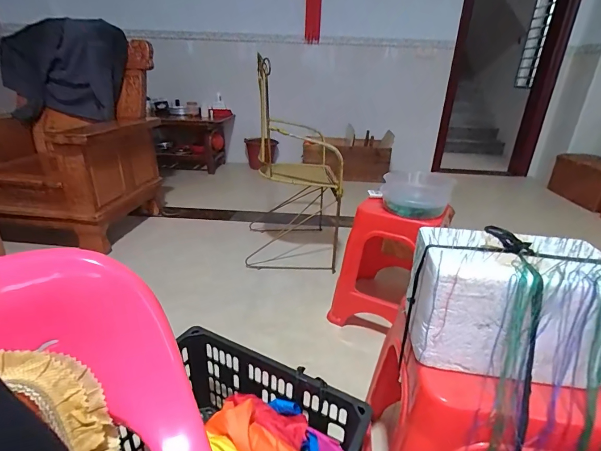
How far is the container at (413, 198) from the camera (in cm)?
118.6
